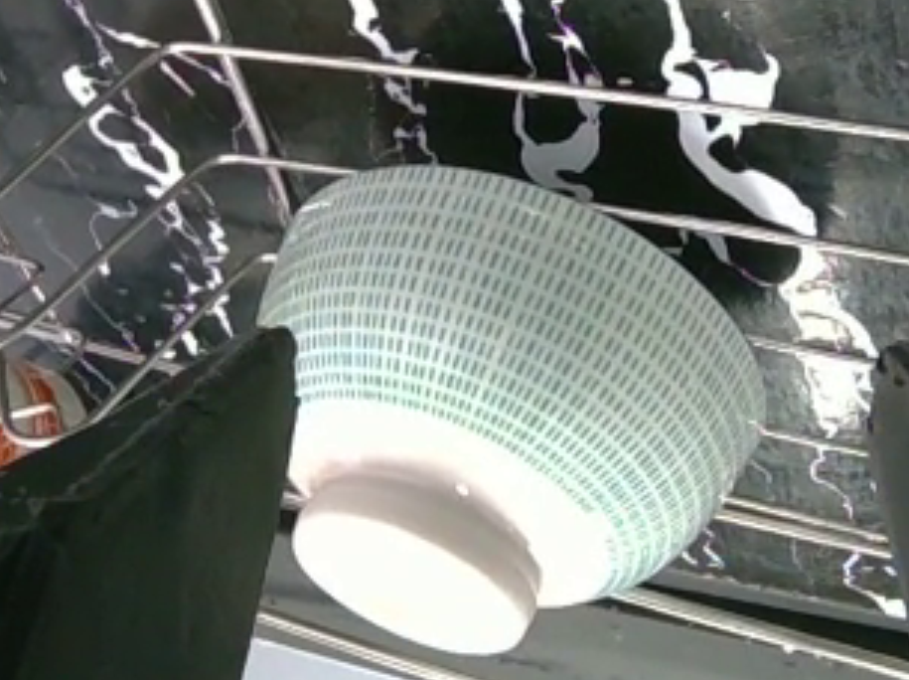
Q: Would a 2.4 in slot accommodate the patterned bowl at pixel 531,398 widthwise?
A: No.
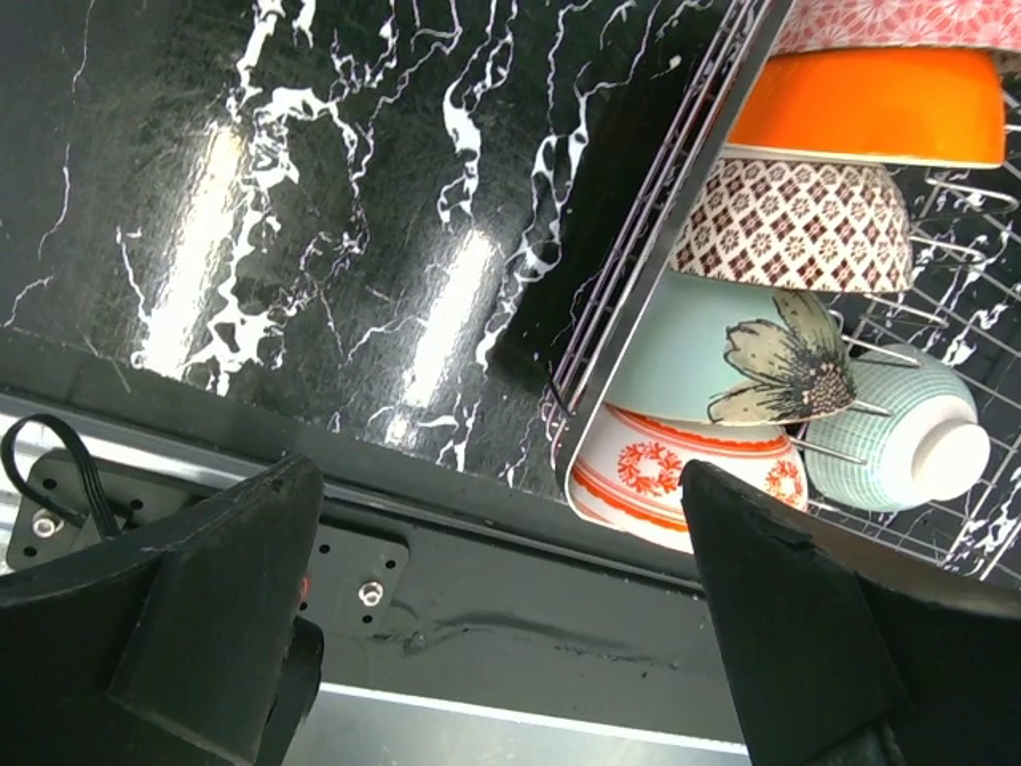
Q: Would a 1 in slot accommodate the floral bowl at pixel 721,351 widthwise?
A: No.
